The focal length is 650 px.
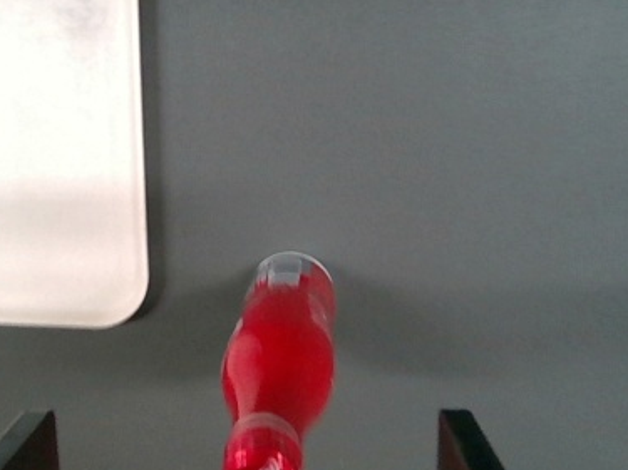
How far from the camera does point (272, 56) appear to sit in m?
0.365

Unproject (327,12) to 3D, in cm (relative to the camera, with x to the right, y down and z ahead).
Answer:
(0.7, -12.6, 35.9)

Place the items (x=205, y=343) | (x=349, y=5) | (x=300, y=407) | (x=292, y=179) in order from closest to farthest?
(x=300, y=407) < (x=349, y=5) < (x=292, y=179) < (x=205, y=343)

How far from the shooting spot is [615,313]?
40.6 centimetres

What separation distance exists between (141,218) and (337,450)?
0.198 meters

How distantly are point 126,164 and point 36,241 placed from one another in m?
0.078

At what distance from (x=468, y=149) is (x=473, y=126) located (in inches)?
0.55

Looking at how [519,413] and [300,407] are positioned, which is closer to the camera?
[300,407]

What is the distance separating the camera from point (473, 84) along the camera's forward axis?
36.9cm

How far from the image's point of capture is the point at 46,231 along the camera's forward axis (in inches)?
15.46

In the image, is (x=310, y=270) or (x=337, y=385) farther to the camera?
(x=337, y=385)

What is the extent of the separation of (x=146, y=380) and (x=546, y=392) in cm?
25.6

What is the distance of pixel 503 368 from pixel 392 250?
4.15 inches

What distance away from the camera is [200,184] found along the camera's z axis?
15.17 inches

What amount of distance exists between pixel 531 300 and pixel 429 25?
0.581ft

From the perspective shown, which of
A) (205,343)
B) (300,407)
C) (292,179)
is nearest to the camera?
(300,407)

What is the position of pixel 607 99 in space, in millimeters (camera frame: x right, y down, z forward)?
(167, -78, 372)

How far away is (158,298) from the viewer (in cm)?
40.5

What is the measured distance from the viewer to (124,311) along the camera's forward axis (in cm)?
40.2

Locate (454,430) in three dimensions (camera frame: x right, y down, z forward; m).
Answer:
(0.028, 0.038, 0.131)

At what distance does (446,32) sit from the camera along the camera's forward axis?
0.362 metres

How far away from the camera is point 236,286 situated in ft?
1.320

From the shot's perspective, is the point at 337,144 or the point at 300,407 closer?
the point at 300,407
